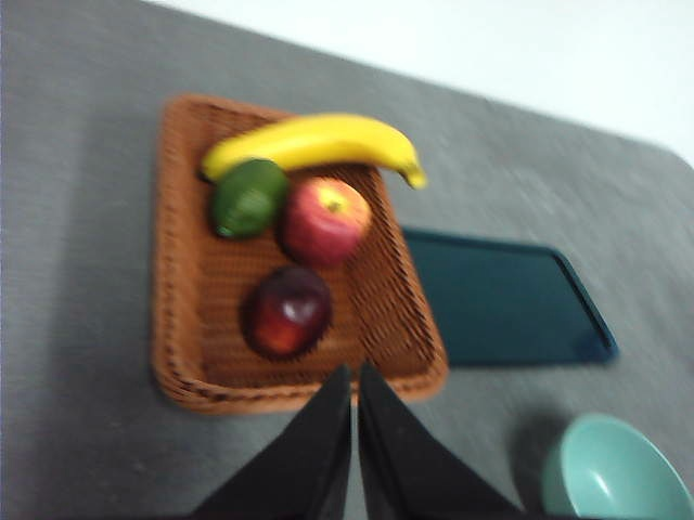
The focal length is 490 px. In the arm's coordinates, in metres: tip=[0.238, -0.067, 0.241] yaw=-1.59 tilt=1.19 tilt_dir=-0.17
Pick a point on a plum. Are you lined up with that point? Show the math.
Plum: at (287, 310)
Going straight down, the gripper lands: below the image
Gap right in the image: about 0.007 m
Gap up in the image: about 0.144 m
Image right, in the arm's axes = (cos(yaw), sin(yaw)) = (cos(-1.59), sin(-1.59)) = (-0.019, -1.000)
Image up, in the arm's axes = (-sin(yaw), cos(yaw)) = (1.000, -0.019)
Move = gap right * image right + gap up * image up = 0.007 * (-0.019, -1.000) + 0.144 * (1.000, -0.019) = (0.144, -0.010) m
Goal = tip + move = (0.238, -0.067) + (0.144, -0.010) = (0.382, -0.077) m
Length of the move = sqrt(0.144^2 + (-0.010)^2) = 0.144 m
Lined up (within 0.02 m)? 0.144 >= 0.02, so no
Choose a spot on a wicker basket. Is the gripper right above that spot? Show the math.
Wicker basket: at (179, 272)
Going straight down, the gripper lands: below the image
Gap right in the image: about -0.066 m
Gap up in the image: about 0.157 m
Image right, in the arm's axes = (cos(yaw), sin(yaw)) = (cos(-1.59), sin(-1.59)) = (-0.019, -1.000)
Image up, in the arm's axes = (-sin(yaw), cos(yaw)) = (1.000, -0.019)
Move = gap right * image right + gap up * image up = -0.066 * (-0.019, -1.000) + 0.157 * (1.000, -0.019) = (0.158, 0.063) m
Goal = tip + move = (0.238, -0.067) + (0.158, 0.063) = (0.396, -0.004) m
Length of the move = sqrt(0.158^2 + 0.063^2) = 0.170 m
Lined up (within 0.02 m)? 0.170 >= 0.02, so no
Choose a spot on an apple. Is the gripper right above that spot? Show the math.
Apple: at (326, 220)
Going straight down, the gripper lands: below the image
Gap right in the image: about 0.025 m
Gap up in the image: about 0.229 m
Image right, in the arm's axes = (cos(yaw), sin(yaw)) = (cos(-1.59), sin(-1.59)) = (-0.019, -1.000)
Image up, in the arm's axes = (-sin(yaw), cos(yaw)) = (1.000, -0.019)
Move = gap right * image right + gap up * image up = 0.025 * (-0.019, -1.000) + 0.229 * (1.000, -0.019) = (0.229, -0.029) m
Goal = tip + move = (0.238, -0.067) + (0.229, -0.029) = (0.467, -0.096) m
Length of the move = sqrt(0.229^2 + (-0.029)^2) = 0.231 m
Lined up (within 0.02 m)? 0.231 >= 0.02, so no
